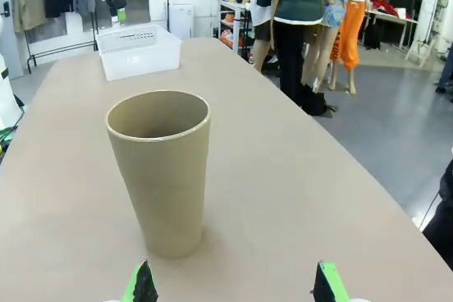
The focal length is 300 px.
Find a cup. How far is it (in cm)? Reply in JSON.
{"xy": [162, 170], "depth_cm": 21.9}
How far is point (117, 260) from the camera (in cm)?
30.2
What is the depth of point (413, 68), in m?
3.88
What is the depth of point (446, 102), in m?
2.98
